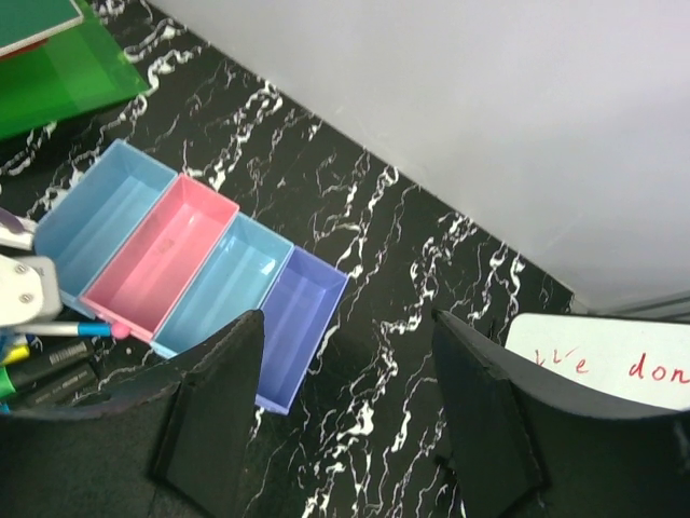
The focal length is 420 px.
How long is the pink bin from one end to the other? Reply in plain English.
Based on the photo, the length of the pink bin is estimated at 17.1 centimeters.

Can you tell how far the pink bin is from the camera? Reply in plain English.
The estimated depth of the pink bin from the camera is 48.6 centimeters.

